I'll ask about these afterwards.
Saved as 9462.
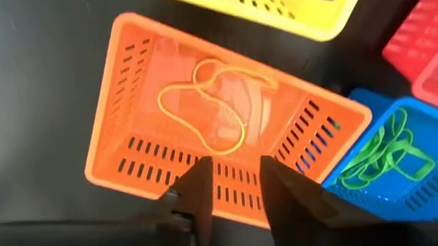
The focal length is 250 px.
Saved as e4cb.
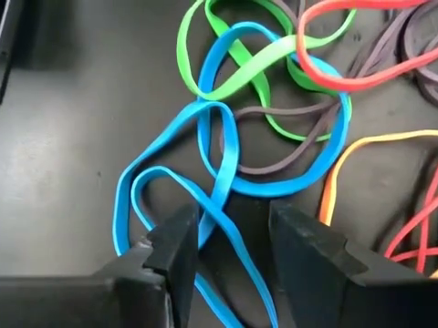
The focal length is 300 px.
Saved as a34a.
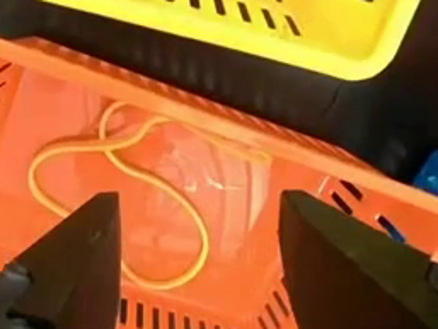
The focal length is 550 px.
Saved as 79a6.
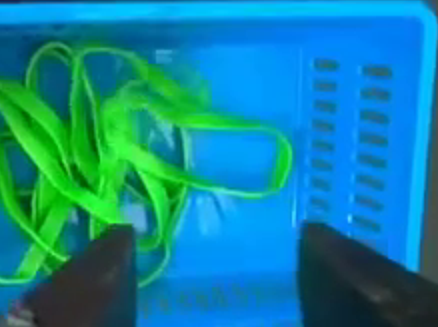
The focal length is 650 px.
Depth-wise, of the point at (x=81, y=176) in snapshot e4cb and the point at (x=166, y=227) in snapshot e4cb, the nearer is the point at (x=166, y=227) in snapshot e4cb.
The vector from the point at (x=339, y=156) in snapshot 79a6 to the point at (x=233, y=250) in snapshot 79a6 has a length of 2.0 inches.
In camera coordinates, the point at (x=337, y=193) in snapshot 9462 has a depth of 9.3 inches.
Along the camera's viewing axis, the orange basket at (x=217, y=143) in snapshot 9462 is 8.5 inches out.
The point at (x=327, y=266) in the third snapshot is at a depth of 3.4 inches.
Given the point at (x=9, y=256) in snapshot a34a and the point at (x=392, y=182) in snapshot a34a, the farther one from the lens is the point at (x=9, y=256) in snapshot a34a.
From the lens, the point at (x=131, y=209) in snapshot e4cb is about 4.8 inches away.
